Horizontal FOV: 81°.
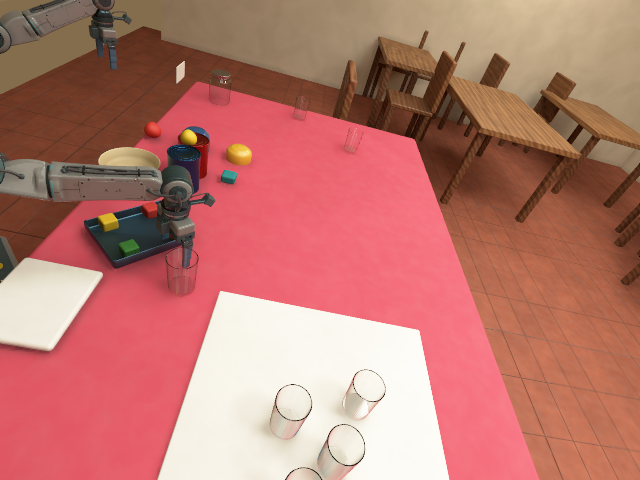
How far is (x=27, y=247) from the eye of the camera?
1.839 m

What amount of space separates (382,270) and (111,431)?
2.672 feet

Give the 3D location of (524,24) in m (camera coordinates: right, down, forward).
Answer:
(2.390, -2.519, 4.378)

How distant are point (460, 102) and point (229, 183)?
2632mm

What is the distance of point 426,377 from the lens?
36.22 inches

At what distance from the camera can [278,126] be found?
5.928 feet

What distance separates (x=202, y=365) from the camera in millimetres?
800

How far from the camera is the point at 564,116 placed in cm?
503.7

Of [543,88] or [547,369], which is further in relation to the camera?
[543,88]

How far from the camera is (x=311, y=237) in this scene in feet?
4.039

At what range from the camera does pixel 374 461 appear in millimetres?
740

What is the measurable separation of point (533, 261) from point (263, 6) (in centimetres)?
398.0

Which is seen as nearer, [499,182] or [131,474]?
[131,474]

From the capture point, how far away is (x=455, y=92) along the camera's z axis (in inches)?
133.38

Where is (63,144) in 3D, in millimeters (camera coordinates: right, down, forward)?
(-1737, -647, 2536)

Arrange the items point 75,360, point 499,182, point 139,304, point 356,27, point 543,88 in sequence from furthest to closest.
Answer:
point 543,88 → point 356,27 → point 499,182 → point 139,304 → point 75,360

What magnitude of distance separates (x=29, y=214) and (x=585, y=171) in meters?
5.863

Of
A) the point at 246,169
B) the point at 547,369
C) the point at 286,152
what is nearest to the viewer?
the point at 246,169

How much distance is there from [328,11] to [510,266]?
3.531 meters

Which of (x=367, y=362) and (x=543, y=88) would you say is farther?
(x=543, y=88)

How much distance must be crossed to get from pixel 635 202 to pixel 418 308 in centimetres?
491.6

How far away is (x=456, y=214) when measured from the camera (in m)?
3.172

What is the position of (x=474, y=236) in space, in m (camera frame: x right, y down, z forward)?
(1.227, -0.028, 2.975)
